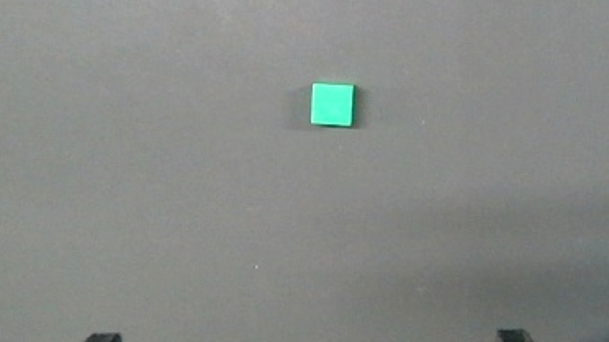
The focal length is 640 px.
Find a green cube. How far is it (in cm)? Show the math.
Location: (331, 99)
Edges: (311, 105), (352, 105)
Size in the image = 352 - 311 = 41 px
Physical size ≈ 3.6 cm
Distance = focal length × physical size / size in the image = 640 × 3.6 / 41 = 56.2 cm
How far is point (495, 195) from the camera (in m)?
0.594
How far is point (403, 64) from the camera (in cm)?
58.1
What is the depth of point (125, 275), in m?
0.619
